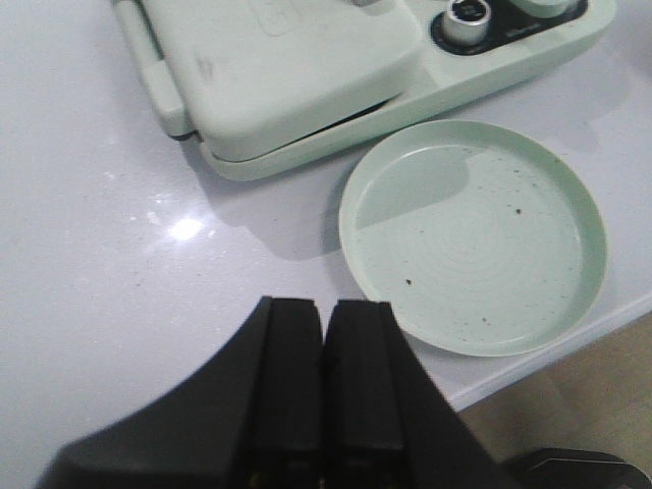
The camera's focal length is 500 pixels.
In terms of distance from the camera, does the surface at (389, 323) exceed the surface at (28, 426)?
[A] No [B] Yes
[A] No
distance camera the surface at (112, 114)
[A] 17.2 inches [B] 125.4 inches [C] 64.6 inches [D] 33.3 inches
[A] 17.2 inches
Pick the farther one: the surface at (29, 239) or the surface at (288, 341).
[A] the surface at (288, 341) [B] the surface at (29, 239)
[B] the surface at (29, 239)
From this vantage point, how far off is the surface at (504, 447)?
[A] 86.6 inches [B] 128.8 inches [C] 58.3 inches [D] 39.2 inches
[D] 39.2 inches
Depth reading at the surface at (160, 451)?
[A] 2.5 inches [B] 1.4 inches
[A] 2.5 inches
From the surface at (160, 451), how far is the surface at (288, 341)?
[A] 7.7 inches [B] 4.4 inches [C] 1.5 inches [D] 2.5 inches
[C] 1.5 inches
If you stretched a string from the surface at (389, 323) straight to the surface at (29, 239), how long would it be?
[A] 14.4 inches [B] 1.8 inches [C] 3.6 inches [D] 7.2 inches
[A] 14.4 inches
